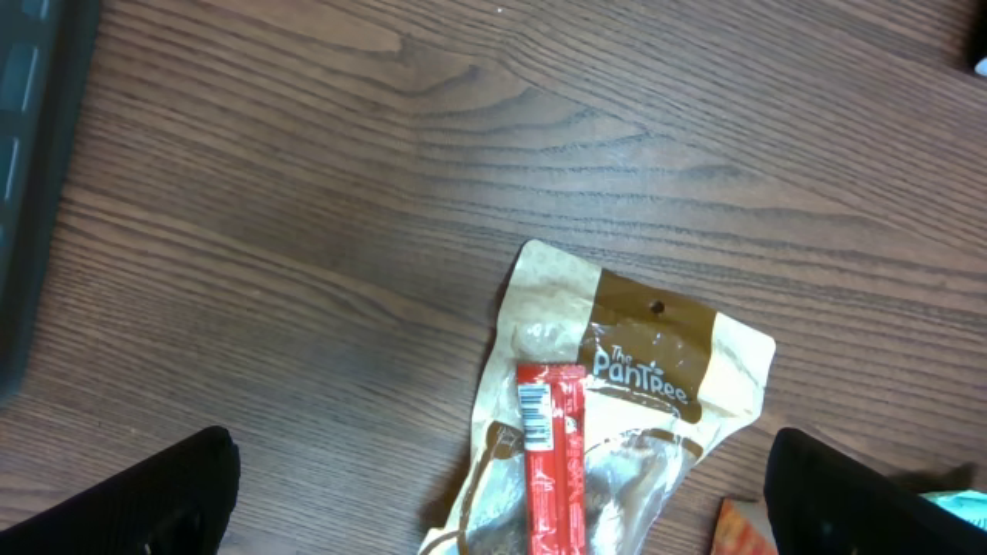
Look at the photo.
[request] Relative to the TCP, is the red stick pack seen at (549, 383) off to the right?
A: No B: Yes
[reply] B
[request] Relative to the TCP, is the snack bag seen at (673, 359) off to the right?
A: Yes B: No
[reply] A
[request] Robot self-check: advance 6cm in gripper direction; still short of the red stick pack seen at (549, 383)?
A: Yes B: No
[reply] A
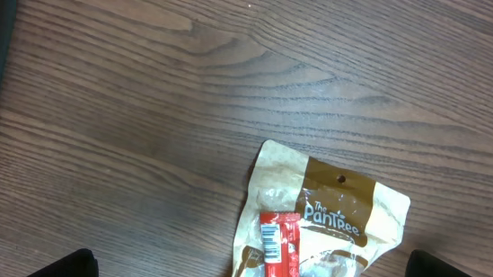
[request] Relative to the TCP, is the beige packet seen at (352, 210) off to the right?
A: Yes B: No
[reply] A
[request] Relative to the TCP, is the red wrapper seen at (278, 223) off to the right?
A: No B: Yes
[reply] B
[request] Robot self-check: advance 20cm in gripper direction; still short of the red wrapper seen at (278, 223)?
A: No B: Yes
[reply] A
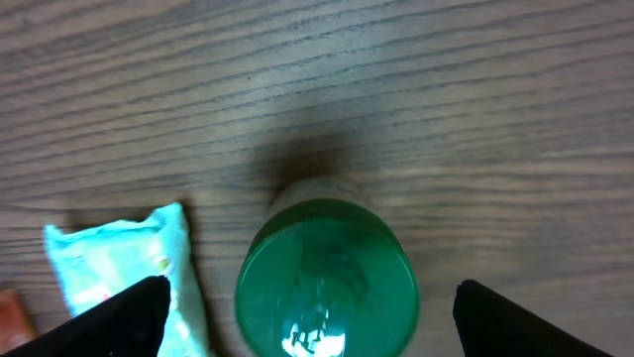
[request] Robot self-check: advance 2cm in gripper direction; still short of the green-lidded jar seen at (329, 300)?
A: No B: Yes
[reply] A
